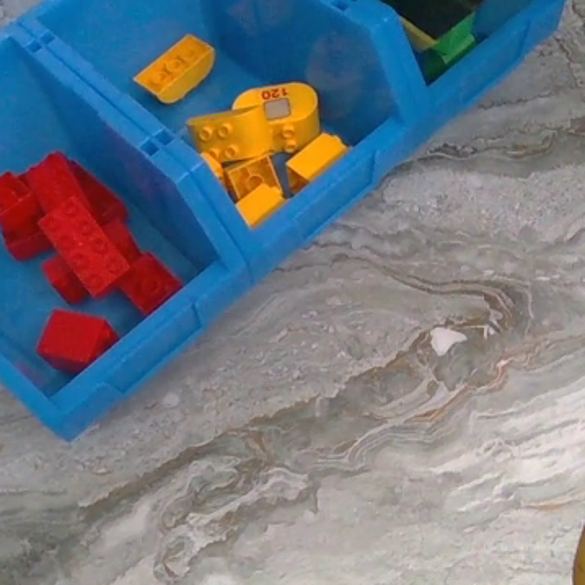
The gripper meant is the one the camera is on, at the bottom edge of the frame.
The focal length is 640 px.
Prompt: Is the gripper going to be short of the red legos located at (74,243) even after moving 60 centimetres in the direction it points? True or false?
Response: false

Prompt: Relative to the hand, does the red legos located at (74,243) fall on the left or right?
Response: left

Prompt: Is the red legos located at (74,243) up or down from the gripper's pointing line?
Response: down

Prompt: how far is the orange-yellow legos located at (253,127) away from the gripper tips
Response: 400 millimetres

